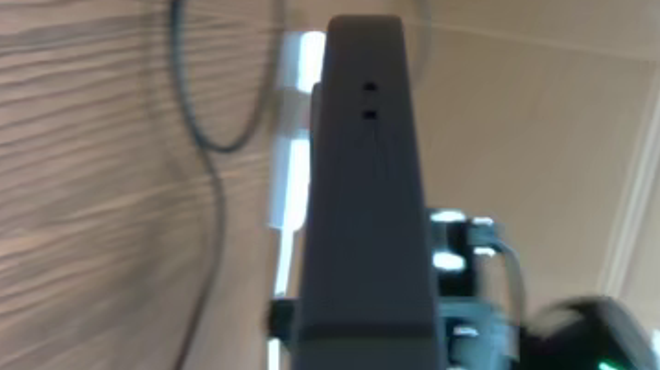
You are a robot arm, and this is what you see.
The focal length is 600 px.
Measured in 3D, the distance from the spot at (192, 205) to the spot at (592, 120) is 26 in.
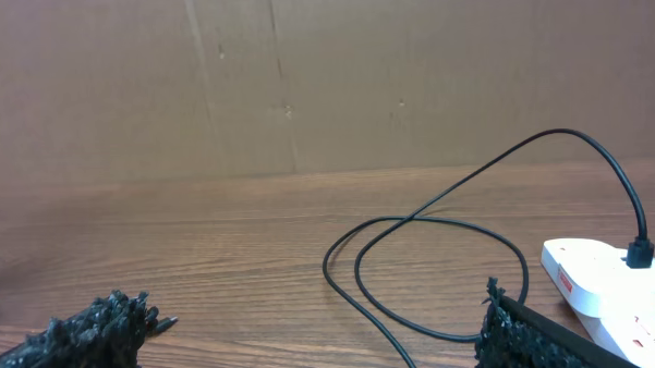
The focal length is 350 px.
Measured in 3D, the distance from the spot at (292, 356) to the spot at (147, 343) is 6 in.
